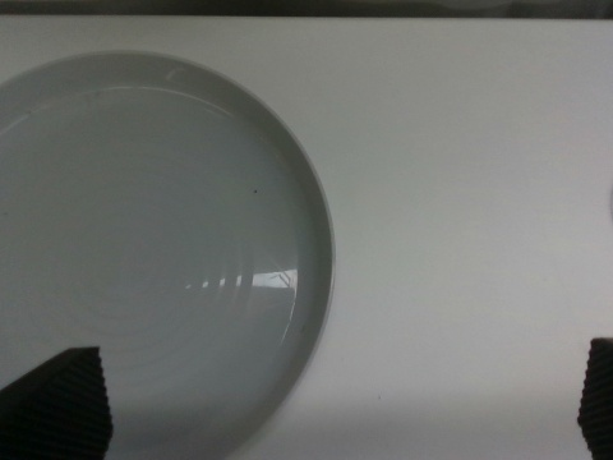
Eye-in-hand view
(1) Could you work out the distance between point (203, 174) and the grey bowl seen at (110, 243) in centimetres? Digits only.
Solution: 5.1
(2) Give me the range from the camera to the grey bowl seen at (110, 243). Measure in centimetres. Digits only.
Solution: 26.1
(3) Is it more than 10 cm from the camera to point (468, 249)?
Solution: Yes
(4) What is the depth value of point (67, 116) in centimetres? Digits only.
Solution: 27.3
(5) what is distance of point (590, 192) to the camera
Measure in centimetres. Digits only.
Solution: 26.5
(6) Distance between point (512, 326) and point (67, 116) please
Measure in centimetres. Digits only.
Solution: 22.3
(7) How far apart, point to point, are point (468, 249) and point (304, 394) in centimetres? Digits only.
Solution: 9.6
(8) I want to know how far point (304, 394) is from the camera. Measure in centimetres. Digits only.
Solution: 24.5
